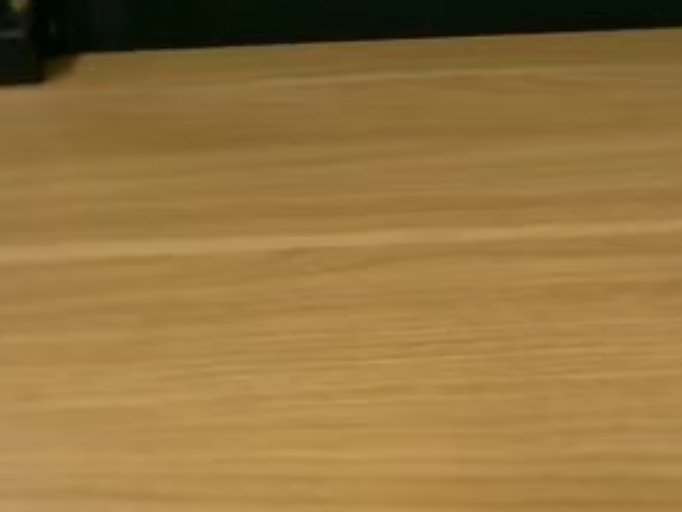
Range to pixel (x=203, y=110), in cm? 53.9 cm.
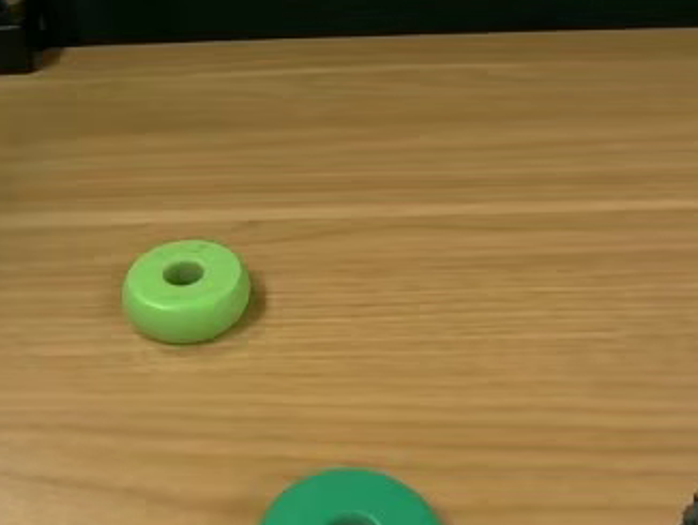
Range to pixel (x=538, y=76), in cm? 55.0 cm.
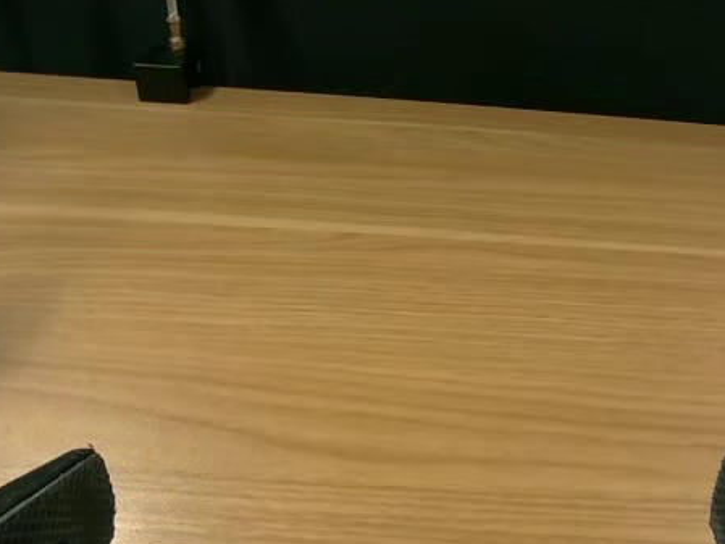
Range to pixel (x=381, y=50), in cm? 67.5 cm.
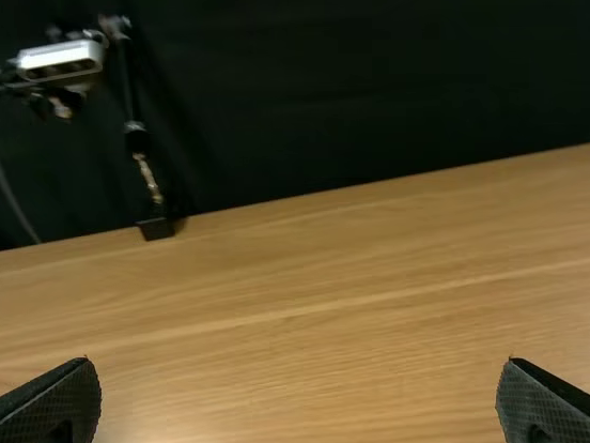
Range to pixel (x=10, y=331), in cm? 50.4 cm.
